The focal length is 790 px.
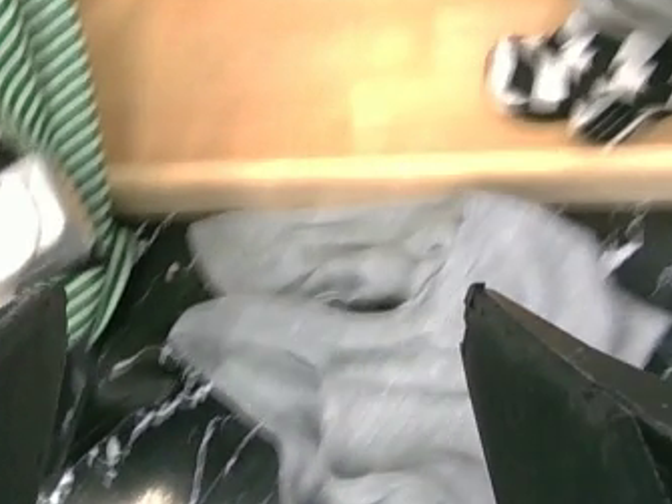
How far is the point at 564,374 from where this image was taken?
0.336 feet

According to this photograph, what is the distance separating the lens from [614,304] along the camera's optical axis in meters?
0.475

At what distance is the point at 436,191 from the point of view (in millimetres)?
511

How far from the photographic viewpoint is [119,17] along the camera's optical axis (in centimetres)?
61.6

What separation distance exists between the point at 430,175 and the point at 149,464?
25.6 centimetres

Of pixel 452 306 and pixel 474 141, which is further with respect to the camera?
pixel 474 141

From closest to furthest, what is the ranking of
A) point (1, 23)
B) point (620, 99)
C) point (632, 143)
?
point (1, 23)
point (620, 99)
point (632, 143)

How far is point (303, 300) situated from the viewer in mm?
491

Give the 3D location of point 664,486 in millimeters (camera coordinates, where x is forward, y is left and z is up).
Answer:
(78, -31, -22)

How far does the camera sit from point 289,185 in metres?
0.508

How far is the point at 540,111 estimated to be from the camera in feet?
1.701

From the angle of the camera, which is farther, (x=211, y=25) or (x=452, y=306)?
(x=211, y=25)

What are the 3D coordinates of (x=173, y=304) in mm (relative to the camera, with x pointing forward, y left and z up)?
(537, 112, -36)

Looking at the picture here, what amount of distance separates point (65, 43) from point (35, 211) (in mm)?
226

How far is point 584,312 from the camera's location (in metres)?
0.463

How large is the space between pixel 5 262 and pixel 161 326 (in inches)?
9.43

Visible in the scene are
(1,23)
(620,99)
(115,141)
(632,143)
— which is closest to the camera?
(1,23)

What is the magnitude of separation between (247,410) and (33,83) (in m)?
0.246

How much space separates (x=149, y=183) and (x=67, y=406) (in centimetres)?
21.4

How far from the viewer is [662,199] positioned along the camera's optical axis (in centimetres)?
51.2

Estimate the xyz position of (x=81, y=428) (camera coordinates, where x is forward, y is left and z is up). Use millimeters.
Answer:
(381, 125, -86)
